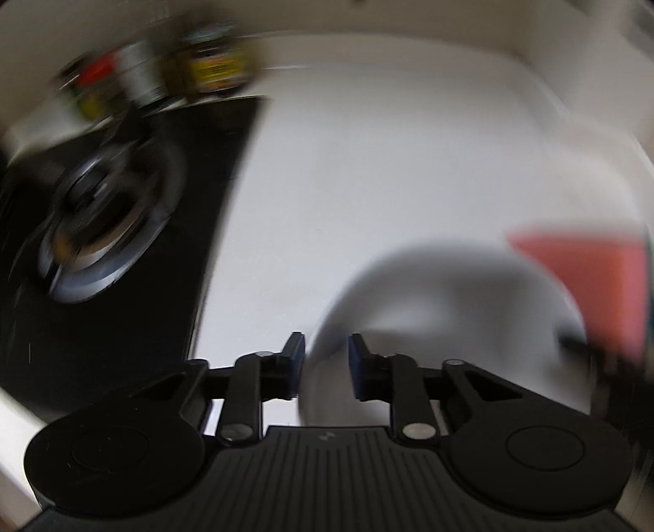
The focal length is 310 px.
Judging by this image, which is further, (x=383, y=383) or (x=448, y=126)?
(x=448, y=126)

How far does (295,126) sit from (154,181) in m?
0.160

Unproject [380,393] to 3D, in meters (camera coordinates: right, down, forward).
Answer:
(0.018, 0.042, 0.094)

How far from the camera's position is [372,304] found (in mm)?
164

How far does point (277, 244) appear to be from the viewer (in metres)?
0.244

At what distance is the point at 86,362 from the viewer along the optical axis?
19.4cm

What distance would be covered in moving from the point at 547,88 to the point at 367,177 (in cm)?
28.7

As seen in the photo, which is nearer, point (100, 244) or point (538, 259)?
point (538, 259)

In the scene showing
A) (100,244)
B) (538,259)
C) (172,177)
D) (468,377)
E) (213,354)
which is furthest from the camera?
(172,177)

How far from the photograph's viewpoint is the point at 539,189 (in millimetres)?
264

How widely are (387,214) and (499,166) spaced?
147 millimetres

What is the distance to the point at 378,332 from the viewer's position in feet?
0.553

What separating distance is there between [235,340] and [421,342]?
0.409ft

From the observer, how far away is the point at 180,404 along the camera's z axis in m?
0.065

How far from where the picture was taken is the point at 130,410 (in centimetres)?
6.0

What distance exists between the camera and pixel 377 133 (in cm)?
30.3

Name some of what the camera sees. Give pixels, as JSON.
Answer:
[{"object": "sponge", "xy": [587, 279]}]

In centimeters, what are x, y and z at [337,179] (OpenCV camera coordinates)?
(0.9, -7.8, 27.3)
